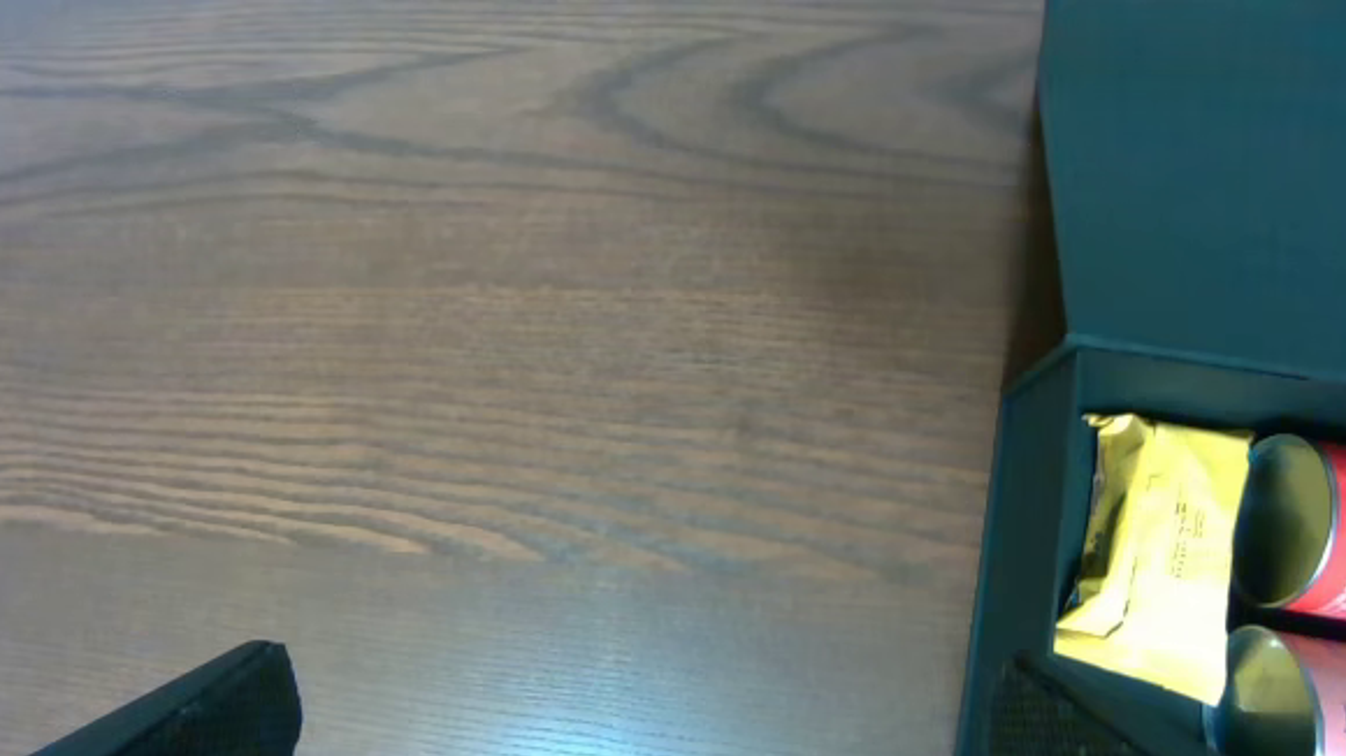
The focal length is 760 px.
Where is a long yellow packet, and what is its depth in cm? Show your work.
Position in the image: (1145, 624)
Edges: (1137, 676), (1173, 426)
Size in the image = √((1173 − 1137)² + (676 − 426)²) = 253 px
Real size ≈ 10.2 cm
Depth = focal length × real size / size in the image = 760 × 10.2 / 253 = 30.6 cm
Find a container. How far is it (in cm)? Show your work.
Position in the image: (1305, 529)
Edges: (1304, 441), (1304, 613)
Size in the image = 613 − 441 = 172 px
Real size ≈ 6.3 cm
Depth = focal length × real size / size in the image = 760 × 6.3 / 172 = 27.8 cm
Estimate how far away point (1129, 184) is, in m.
0.318
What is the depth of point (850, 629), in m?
0.343
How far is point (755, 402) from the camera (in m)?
0.370
